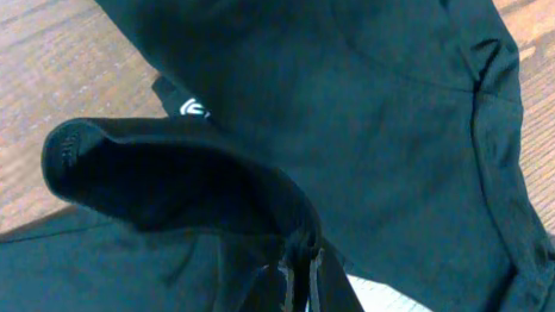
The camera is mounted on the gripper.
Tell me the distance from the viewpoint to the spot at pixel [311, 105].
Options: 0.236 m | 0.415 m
0.236 m
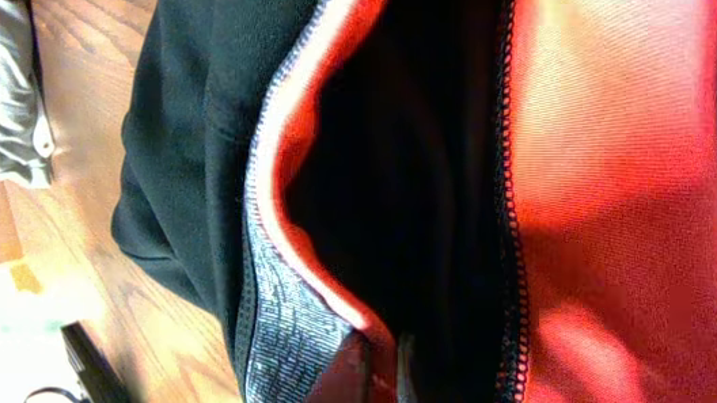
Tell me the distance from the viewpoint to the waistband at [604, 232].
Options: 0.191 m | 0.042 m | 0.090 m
0.090 m
